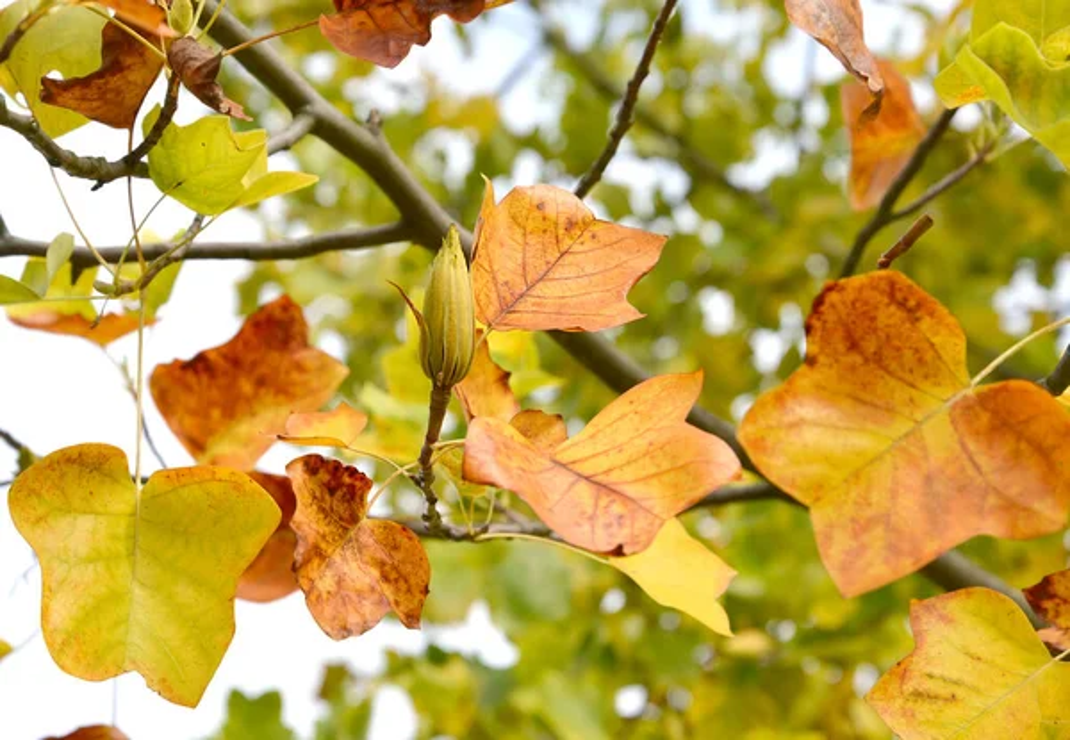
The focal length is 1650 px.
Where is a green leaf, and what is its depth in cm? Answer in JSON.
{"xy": [138, 562], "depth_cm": 64.5}
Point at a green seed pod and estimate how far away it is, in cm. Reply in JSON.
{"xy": [448, 316], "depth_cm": 60.8}
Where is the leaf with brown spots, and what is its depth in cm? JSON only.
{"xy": [610, 466], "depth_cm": 57.5}
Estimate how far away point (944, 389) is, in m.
0.579
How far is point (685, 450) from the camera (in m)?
0.570
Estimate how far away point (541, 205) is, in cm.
65.1
